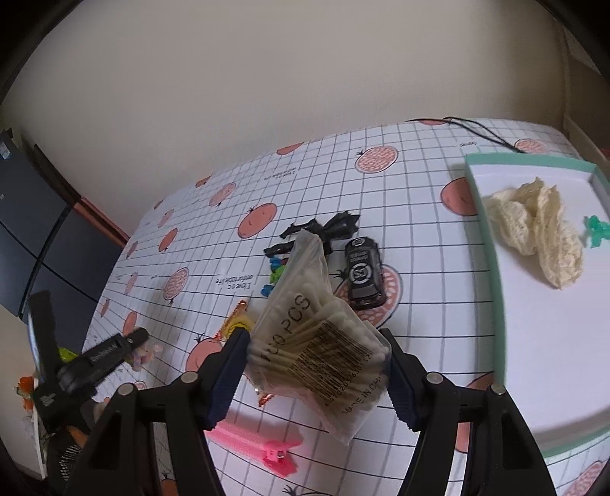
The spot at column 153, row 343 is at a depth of 22.8 cm.
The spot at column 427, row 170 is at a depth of 25.2 cm.
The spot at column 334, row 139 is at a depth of 38.2 cm.
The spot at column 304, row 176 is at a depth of 35.4 cm.
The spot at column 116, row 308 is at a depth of 45.9 cm.
